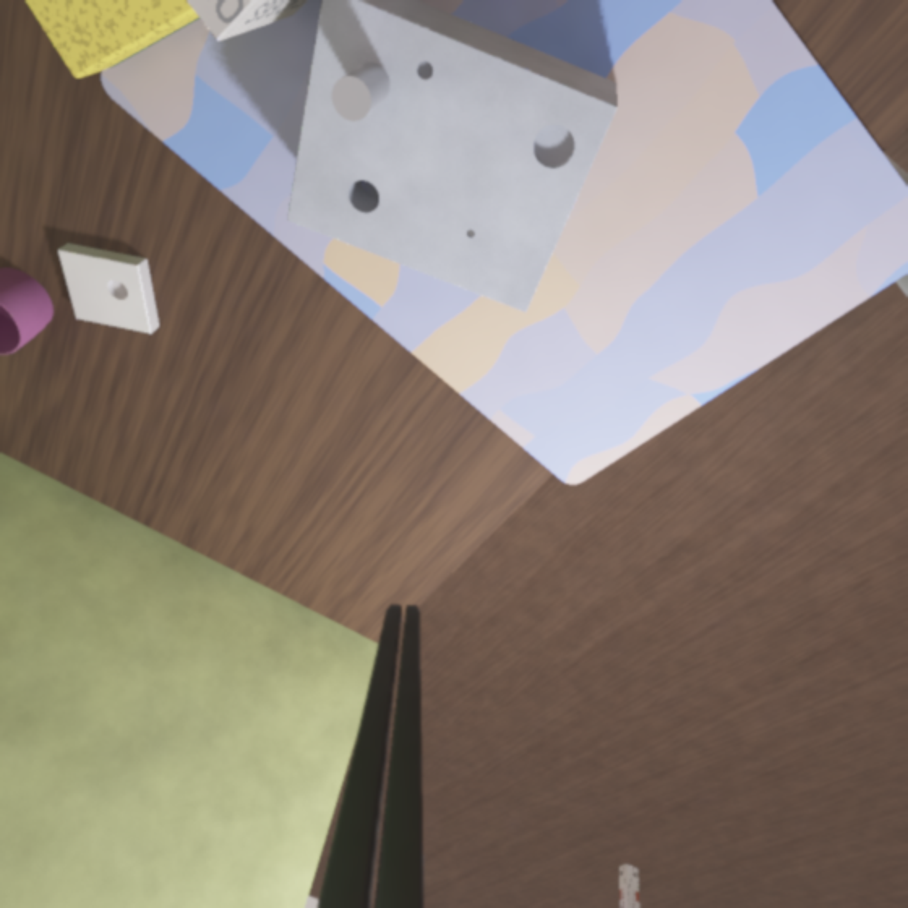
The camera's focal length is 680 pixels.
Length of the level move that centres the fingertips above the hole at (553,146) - 1 inch
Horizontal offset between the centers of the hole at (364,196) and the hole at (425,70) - 3 inches
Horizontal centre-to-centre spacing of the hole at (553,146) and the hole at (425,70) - 3 inches
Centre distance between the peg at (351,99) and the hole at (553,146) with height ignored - 4 inches
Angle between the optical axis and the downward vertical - 40 deg
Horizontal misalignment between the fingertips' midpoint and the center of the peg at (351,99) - 4 inches
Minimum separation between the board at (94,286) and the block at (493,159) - 6 inches
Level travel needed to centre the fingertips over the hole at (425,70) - 3 inches
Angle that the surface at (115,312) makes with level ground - 0 deg
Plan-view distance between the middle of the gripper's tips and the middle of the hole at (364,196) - 4 inches
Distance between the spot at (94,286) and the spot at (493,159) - 13 inches
